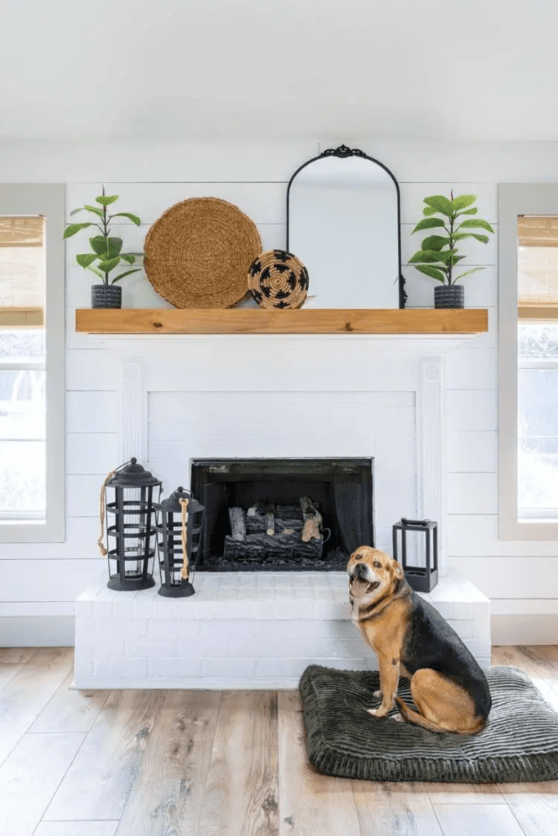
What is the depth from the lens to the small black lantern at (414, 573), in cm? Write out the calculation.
Edges: (414, 520), (415, 590)
True size parallel to the image plane ≈ 30.4 cm
Size in pixels = sqrt((415 - 414)^2 + (590 - 520)^2) = 70 px
Focal length ≈ 740 px
Distance = focal length * true size / size in pixels = 740 * 30.4 / 70 = 321.4 cm
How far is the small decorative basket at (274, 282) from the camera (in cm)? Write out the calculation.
Edges: (247, 279), (308, 279)
True size parallel to the image plane ≈ 26.1 cm
Size in pixels = 308 - 247 = 61 px
Distance = focal length * true size / size in pixels = 740 * 26.1 / 61 = 316.6 cm
